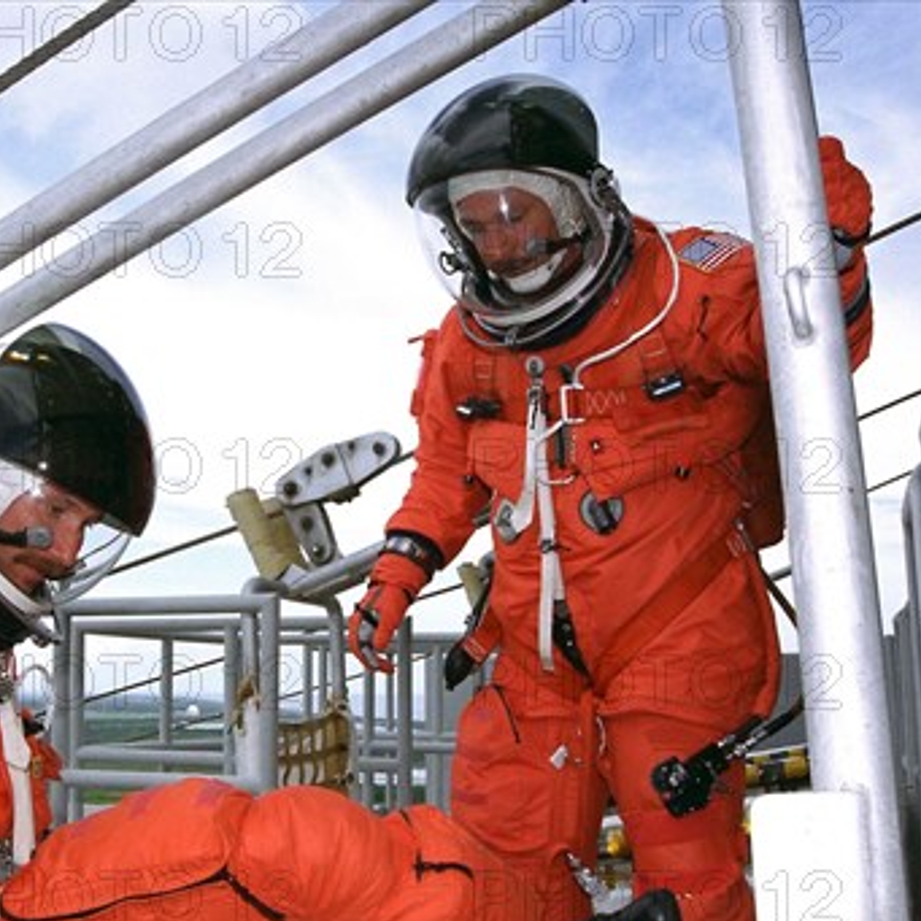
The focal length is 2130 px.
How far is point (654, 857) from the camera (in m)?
3.51
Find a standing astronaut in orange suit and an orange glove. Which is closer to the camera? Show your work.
Standing astronaut in orange suit: at (592, 498), depth ≈ 359.7 cm
Orange glove: at (849, 241), depth ≈ 303.1 cm
Depths: 303.1 < 359.7
Answer: orange glove
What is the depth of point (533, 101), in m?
3.66
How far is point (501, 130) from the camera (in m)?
3.62
